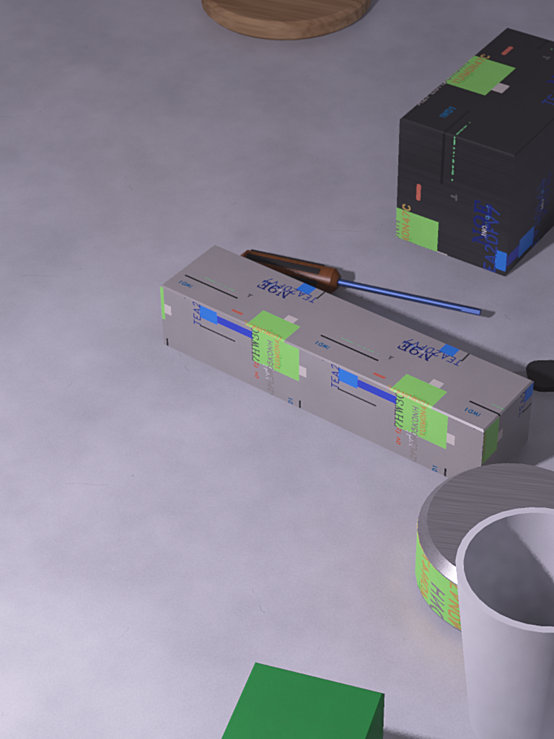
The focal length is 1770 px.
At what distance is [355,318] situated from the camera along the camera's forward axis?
2.858ft

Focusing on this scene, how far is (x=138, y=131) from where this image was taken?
1.083 meters

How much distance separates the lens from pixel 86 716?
2.392 ft

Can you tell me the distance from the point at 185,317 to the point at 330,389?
0.296 feet

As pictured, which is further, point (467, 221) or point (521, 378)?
point (467, 221)

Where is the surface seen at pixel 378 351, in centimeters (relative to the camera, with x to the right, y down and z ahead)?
(4.9, -0.9, 85.0)

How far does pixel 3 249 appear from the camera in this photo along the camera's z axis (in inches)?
38.91

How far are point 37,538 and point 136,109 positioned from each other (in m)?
0.380

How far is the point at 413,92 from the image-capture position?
1.115 meters

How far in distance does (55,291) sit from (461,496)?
287 millimetres

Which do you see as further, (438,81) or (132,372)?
(438,81)

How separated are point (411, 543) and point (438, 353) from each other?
0.098 meters

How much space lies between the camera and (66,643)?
2.495ft

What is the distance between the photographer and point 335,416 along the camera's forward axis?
0.864m

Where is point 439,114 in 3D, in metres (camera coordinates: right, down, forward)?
(0.087, -0.136, 0.945)

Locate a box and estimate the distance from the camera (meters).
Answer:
(482, 156), 0.925 meters

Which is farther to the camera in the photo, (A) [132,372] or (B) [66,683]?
(A) [132,372]

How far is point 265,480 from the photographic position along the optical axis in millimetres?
838
